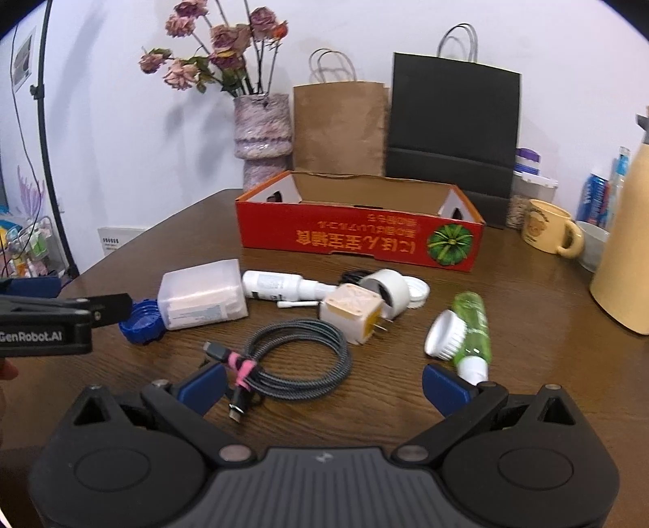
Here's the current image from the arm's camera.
> Please tell me the depth of pixel (476, 126) as seen from the camera. I need it in mm. No need to be exact. Format: JSON
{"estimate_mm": 447}
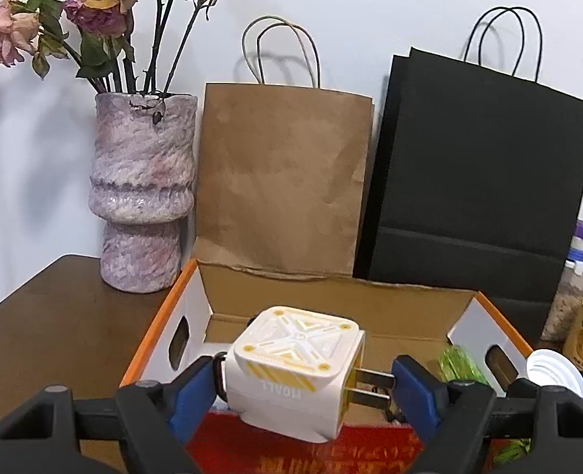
> Please tell me the depth of pixel (504, 202) as seen from the camera. I need it in mm. No need to be exact. Format: JSON
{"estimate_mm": 430}
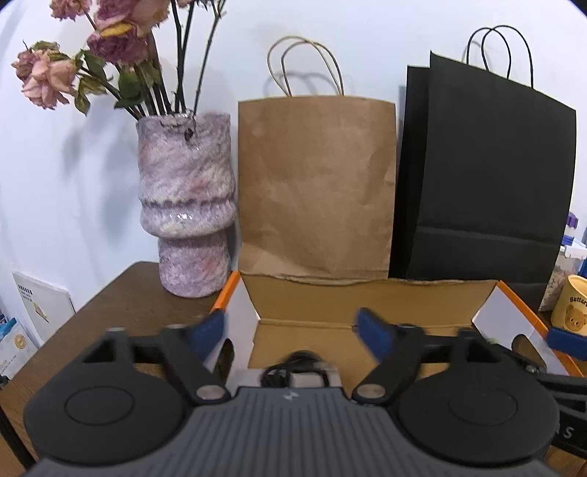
> Please tell me the depth of pixel (171, 318) as seen from the camera. I need it in mm. No need to be exact. Format: JSON
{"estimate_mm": 314}
